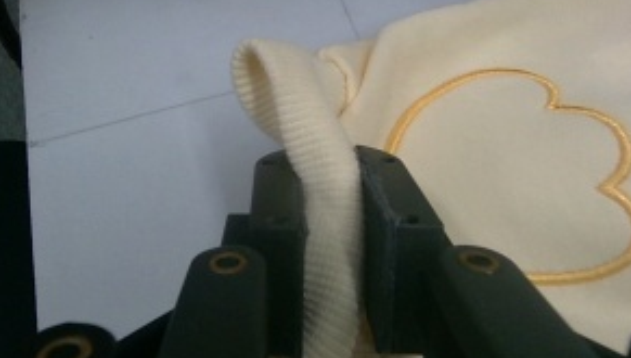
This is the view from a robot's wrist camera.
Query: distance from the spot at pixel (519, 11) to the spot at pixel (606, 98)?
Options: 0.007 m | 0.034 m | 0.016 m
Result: 0.034 m
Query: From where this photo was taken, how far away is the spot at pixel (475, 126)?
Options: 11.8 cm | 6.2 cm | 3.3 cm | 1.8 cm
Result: 11.8 cm
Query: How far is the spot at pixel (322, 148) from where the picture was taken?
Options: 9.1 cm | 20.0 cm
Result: 9.1 cm
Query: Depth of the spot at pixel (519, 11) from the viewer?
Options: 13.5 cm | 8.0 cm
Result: 13.5 cm
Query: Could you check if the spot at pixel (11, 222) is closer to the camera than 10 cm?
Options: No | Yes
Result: No
